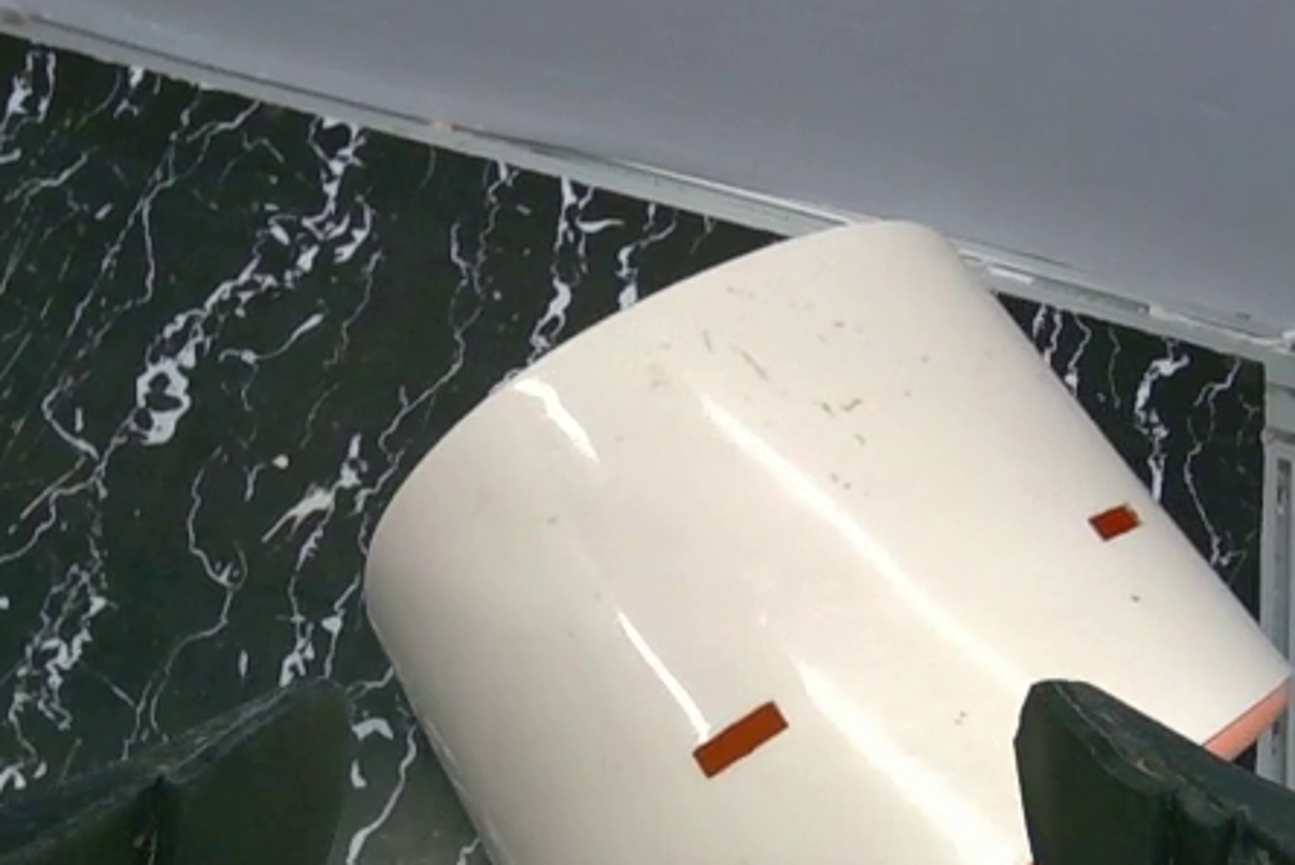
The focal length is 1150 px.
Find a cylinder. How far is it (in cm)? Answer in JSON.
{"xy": [798, 650], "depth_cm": 25.9}
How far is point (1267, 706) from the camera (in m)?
0.279
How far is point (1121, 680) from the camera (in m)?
0.263
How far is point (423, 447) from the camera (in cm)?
53.3
